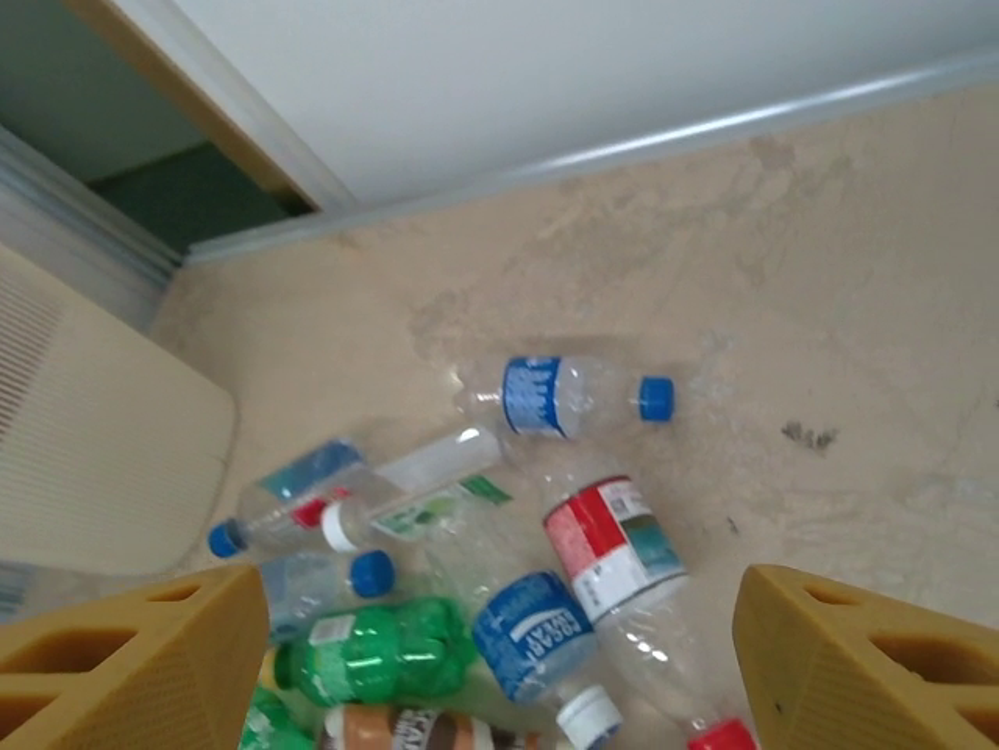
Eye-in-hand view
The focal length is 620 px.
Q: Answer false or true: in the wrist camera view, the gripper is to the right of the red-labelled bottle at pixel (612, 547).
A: False.
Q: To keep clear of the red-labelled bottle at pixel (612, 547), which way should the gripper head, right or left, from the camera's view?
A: Left.
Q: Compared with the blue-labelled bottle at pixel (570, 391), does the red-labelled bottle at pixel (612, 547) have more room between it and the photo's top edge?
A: Yes.
